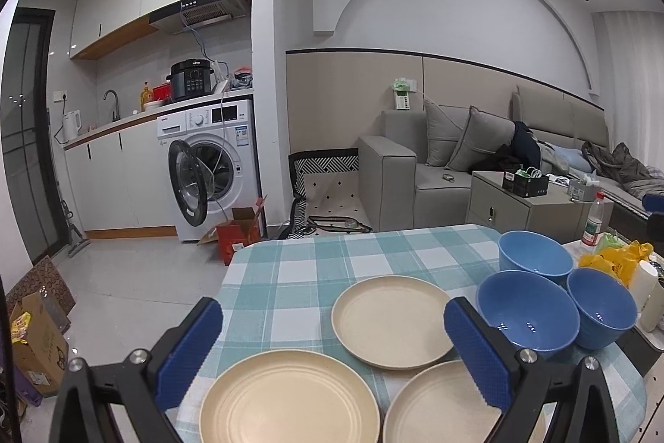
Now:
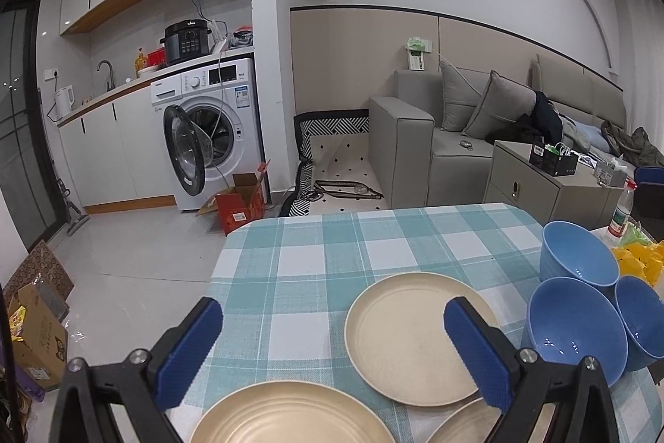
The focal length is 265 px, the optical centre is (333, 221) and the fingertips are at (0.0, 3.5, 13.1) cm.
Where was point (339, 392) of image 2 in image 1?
[328, 357]
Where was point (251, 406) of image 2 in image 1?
[256, 373]
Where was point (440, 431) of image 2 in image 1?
[412, 386]
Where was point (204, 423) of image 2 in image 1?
[215, 389]
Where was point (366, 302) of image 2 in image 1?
[350, 298]
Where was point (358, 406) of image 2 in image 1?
[343, 368]
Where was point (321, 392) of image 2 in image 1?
[313, 360]
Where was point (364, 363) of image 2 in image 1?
[349, 340]
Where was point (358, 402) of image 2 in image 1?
[344, 365]
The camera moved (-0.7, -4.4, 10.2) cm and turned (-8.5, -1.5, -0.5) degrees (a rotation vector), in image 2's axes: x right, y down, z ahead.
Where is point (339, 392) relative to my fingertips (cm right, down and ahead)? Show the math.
Match in image 1: (328, 357)
Lens distortion: too large to triangulate
Estimated depth ≈ 22.0 cm
Right of the camera ≈ 0.6 cm
Down from the camera ≈ 16.6 cm
From the fingertips = (right, down, depth) - fingertips = (0.6, 16.6, 22.0) - (0.0, 3.5, 13.1) = (0.6, 13.1, 8.9) cm
Is that point where the fingertips would close? no
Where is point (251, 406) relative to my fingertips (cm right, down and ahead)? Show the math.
Match in image 1: (256, 373)
Lens distortion: too large to triangulate
Estimated depth ≈ 21.6 cm
Right of the camera ≈ -8.6 cm
Down from the camera ≈ 19.1 cm
From the fingertips = (right, down, depth) - fingertips = (-8.6, 19.1, 21.6) - (0.0, 3.5, 13.1) = (-8.6, 15.6, 8.5) cm
Is that point where the fingertips would close? no
